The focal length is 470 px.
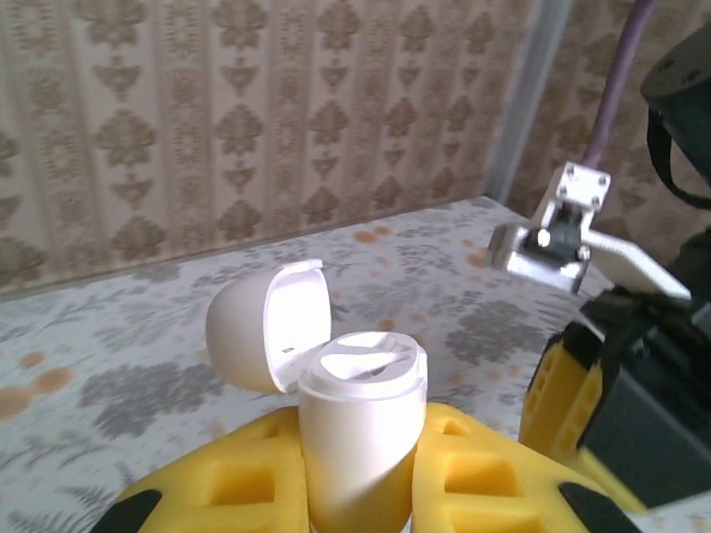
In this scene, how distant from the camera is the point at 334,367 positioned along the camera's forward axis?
0.259 feet

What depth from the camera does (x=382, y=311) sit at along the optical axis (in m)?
0.597

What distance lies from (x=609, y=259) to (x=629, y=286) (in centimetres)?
2.3

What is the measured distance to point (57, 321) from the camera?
501mm

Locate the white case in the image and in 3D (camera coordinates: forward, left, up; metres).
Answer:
(358, 436), at (0.069, 0.000, -0.025)

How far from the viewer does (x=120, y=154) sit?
21.58 inches

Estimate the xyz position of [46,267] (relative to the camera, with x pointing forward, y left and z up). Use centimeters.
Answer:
(56.4, 38.0, -0.1)

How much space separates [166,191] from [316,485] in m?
0.599

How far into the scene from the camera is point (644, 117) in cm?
74.8

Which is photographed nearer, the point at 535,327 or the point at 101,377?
the point at 101,377

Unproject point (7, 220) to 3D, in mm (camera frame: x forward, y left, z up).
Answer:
(514, 390, 52)

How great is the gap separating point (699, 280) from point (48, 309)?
585 millimetres

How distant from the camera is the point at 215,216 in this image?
666 mm

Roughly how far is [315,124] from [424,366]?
64.7 cm

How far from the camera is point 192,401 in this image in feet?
1.444

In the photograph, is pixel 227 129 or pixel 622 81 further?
pixel 227 129

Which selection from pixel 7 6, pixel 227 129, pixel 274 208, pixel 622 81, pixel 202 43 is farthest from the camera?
pixel 274 208

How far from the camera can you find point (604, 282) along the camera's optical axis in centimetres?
73.3
